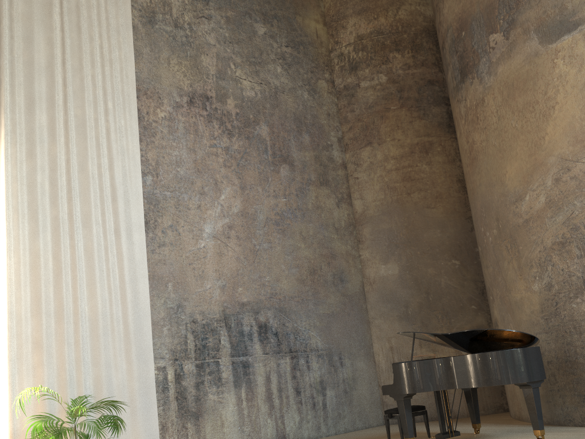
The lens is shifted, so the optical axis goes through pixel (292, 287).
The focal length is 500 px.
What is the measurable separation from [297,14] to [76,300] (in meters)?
6.90

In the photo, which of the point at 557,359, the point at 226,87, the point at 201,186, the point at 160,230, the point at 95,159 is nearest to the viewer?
the point at 557,359

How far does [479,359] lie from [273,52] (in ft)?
21.4

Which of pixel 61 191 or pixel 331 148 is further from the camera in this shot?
pixel 331 148

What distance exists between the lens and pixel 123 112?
677 cm

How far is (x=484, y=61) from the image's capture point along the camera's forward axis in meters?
6.91

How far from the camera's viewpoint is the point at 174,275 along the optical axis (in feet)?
22.4

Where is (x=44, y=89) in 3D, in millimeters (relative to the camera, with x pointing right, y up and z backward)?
(-3069, 2446, -6207)

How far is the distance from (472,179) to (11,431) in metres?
6.85

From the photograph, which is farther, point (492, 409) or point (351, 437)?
point (492, 409)

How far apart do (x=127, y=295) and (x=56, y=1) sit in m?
3.98

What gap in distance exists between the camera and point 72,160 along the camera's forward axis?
6.19 m

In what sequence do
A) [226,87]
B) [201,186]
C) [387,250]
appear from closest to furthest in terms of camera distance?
1. [201,186]
2. [226,87]
3. [387,250]

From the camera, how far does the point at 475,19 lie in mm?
7026

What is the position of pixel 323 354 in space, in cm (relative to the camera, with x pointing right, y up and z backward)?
(50, -106, -801)

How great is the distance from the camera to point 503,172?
21.9ft

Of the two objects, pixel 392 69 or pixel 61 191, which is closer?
pixel 61 191

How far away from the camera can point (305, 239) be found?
27.3 feet

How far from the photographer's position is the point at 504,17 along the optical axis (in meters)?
6.54

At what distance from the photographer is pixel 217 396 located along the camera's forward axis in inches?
268

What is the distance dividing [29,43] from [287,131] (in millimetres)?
3979

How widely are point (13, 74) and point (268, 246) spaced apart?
13.0 ft

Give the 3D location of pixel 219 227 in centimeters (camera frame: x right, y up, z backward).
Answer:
(-108, 89, -741)
